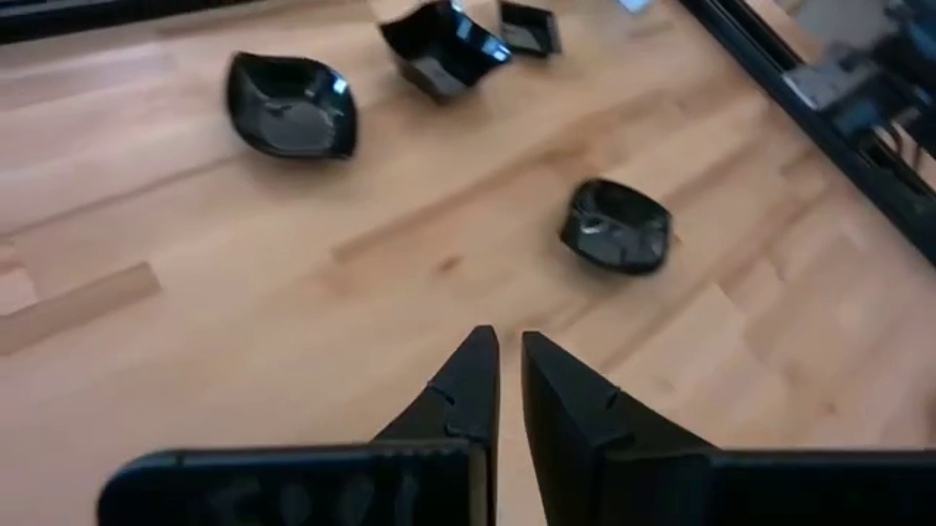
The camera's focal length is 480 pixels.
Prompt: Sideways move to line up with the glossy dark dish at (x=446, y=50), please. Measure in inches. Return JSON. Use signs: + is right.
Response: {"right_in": -1.3}

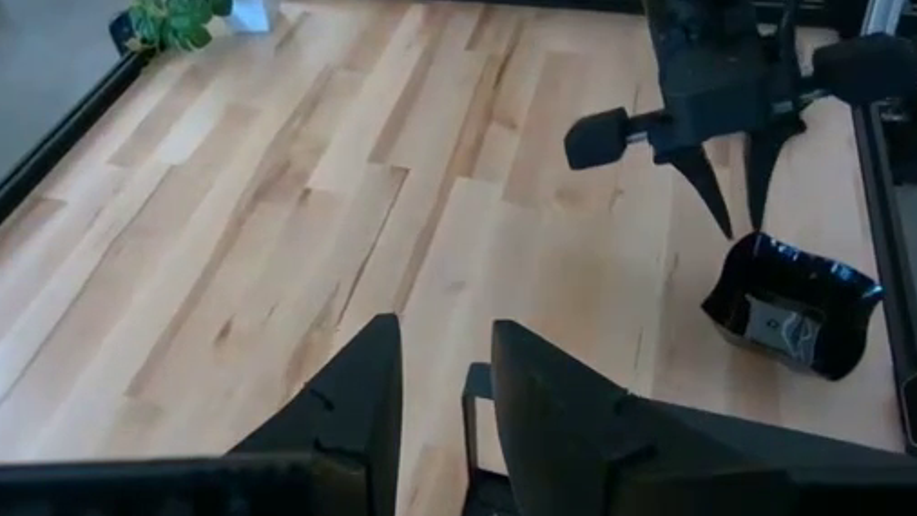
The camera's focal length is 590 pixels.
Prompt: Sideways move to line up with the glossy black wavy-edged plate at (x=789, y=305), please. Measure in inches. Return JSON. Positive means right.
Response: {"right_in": 10.1}

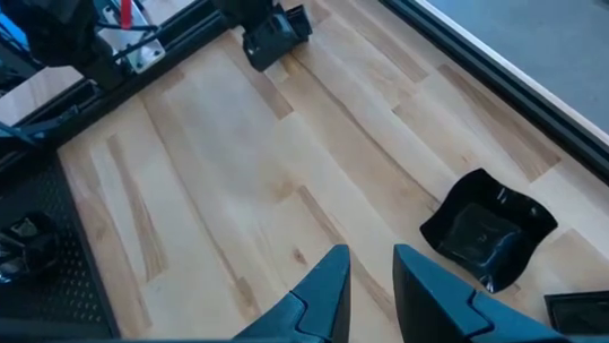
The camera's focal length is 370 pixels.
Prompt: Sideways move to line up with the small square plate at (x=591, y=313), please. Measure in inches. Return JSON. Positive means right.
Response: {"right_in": 7.5}

